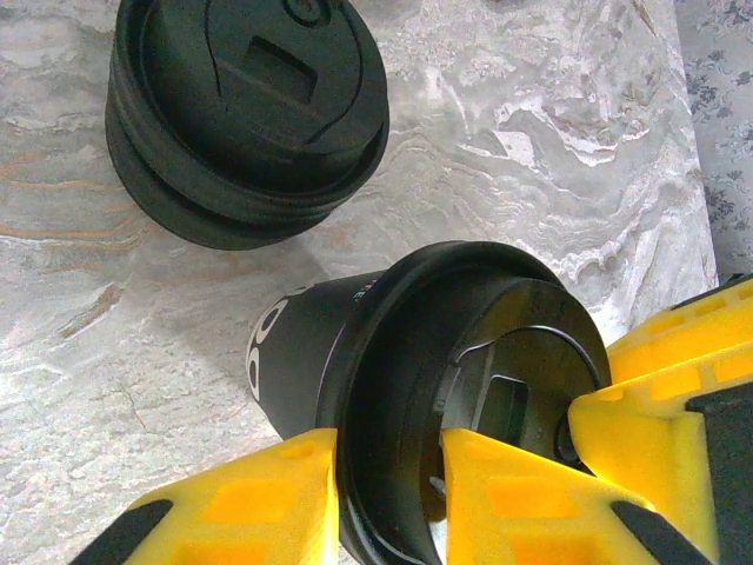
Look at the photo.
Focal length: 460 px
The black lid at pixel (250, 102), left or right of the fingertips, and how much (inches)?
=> 1.5 inches left
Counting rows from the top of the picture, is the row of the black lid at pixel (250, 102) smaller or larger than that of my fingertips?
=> smaller
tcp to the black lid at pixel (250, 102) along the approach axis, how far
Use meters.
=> 0.065 meters
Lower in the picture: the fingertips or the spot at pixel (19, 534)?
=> the spot at pixel (19, 534)
